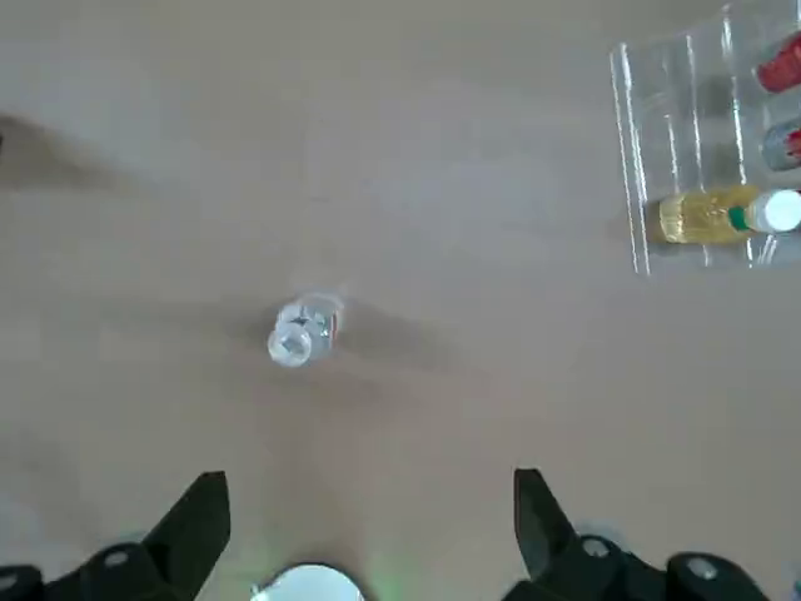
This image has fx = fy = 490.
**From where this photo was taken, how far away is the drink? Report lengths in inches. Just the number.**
18.9

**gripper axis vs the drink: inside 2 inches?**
no

